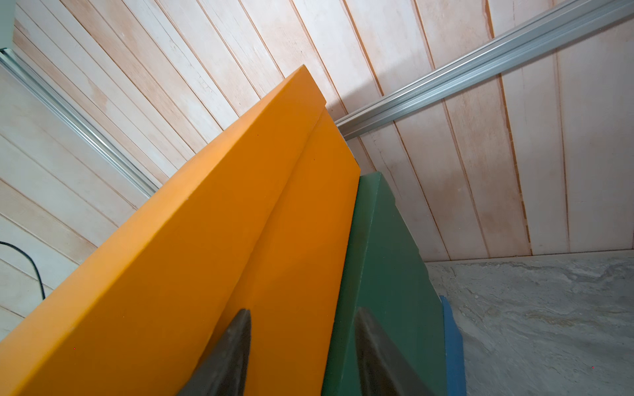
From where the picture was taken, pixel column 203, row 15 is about 39.3 cm away.
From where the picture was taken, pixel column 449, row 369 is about 29.8 cm away.
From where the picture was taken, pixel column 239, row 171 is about 10.8 cm away.
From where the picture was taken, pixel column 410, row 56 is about 32.1 cm away.
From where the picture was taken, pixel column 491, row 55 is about 26.2 cm away.
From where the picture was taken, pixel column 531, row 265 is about 40.9 cm away.
